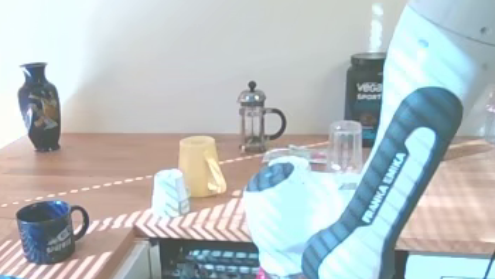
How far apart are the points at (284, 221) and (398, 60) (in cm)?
23.3
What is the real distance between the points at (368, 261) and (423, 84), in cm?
19.1
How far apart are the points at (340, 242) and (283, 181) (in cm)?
11.8
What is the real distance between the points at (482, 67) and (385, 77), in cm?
9.0
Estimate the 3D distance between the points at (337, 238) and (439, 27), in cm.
23.1
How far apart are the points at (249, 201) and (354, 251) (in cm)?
15.8
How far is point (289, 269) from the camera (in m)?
0.742
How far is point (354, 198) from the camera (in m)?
0.597
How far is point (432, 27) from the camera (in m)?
0.540
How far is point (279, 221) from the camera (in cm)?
70.8
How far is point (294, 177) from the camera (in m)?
0.701
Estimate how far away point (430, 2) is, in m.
0.534
